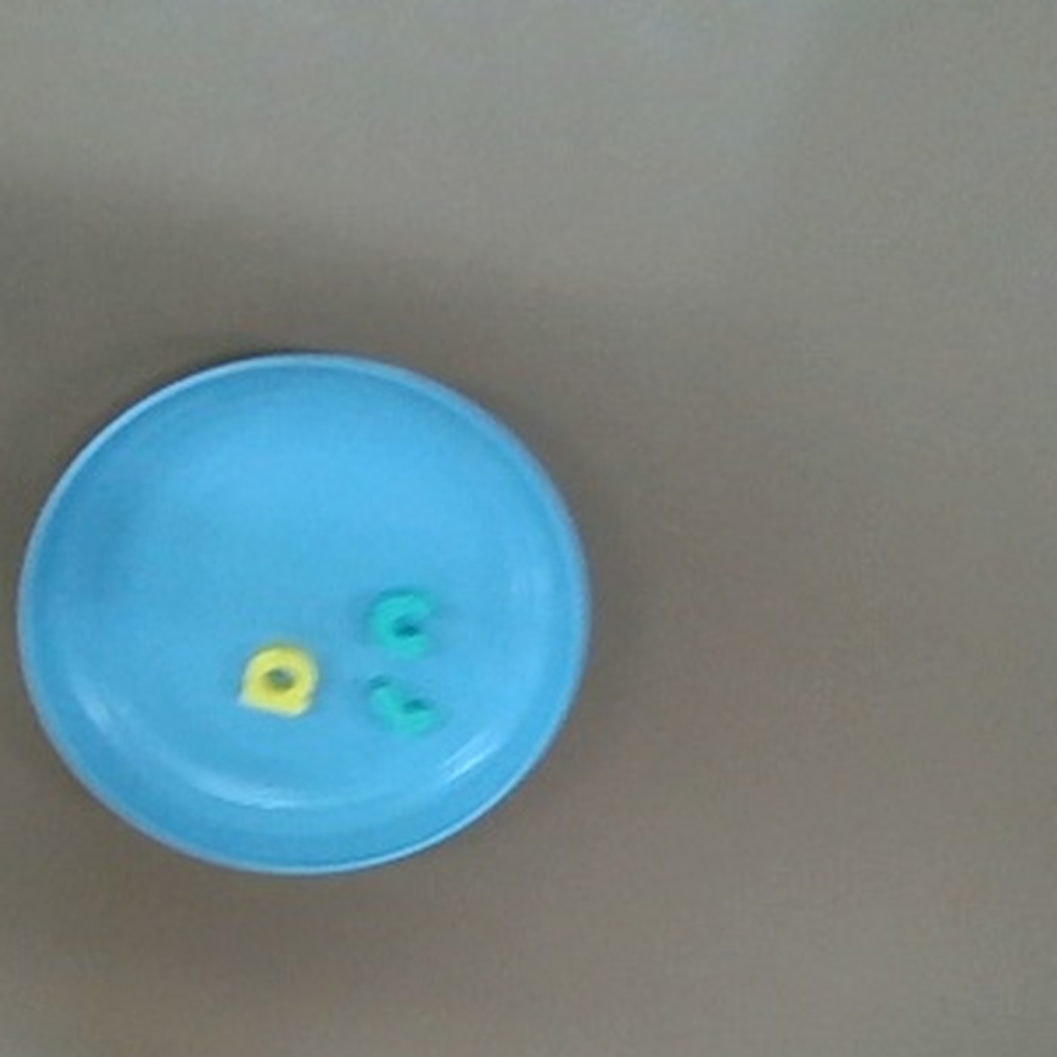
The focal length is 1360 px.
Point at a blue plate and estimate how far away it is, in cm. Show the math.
Position in the image: (302, 593)
Endpoints: (19, 614), (586, 614)
Size in the image = 586 - 19 = 567 px
Physical size ≈ 19.9 cm
Distance = focal length · physical size / size in the image = 1360 · 19.9 / 567 = 47.7 cm
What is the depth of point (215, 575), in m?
0.49
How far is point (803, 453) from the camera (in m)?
0.48
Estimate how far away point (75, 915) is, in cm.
55.8
